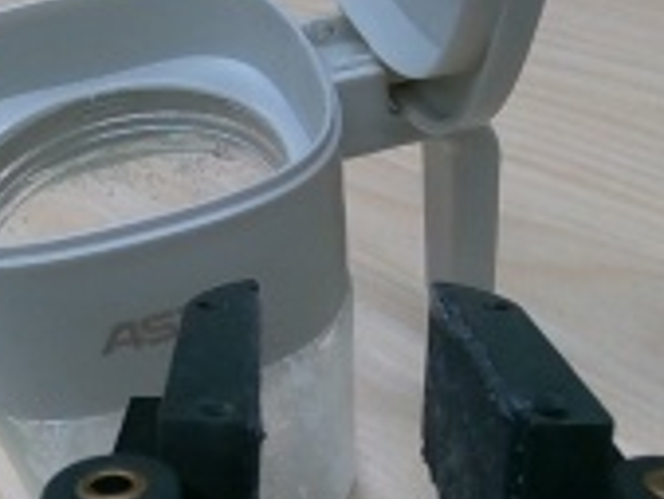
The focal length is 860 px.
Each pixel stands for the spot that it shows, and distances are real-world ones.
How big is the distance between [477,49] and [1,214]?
3.69 inches

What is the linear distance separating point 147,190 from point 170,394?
96 mm

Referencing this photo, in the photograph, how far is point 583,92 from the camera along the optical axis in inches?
12.49

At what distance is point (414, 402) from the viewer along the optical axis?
0.219 metres

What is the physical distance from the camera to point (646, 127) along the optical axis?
0.301m

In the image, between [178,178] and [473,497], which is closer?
[473,497]

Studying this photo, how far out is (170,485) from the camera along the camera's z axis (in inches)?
2.73

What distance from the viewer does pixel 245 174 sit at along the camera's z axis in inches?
6.41

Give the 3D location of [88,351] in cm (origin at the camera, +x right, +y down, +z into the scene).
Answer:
(-3.6, 1.5, 12.5)

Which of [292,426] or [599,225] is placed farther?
[599,225]

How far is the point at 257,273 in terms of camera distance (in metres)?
0.127

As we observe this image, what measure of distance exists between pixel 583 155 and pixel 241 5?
163mm

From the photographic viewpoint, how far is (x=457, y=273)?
0.187 m

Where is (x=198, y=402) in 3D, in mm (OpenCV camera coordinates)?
(-12, 14, 75)

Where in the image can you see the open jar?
[127,221]

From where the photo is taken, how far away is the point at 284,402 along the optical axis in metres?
0.153

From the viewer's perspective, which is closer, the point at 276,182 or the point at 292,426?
the point at 276,182

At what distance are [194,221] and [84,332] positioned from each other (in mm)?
24
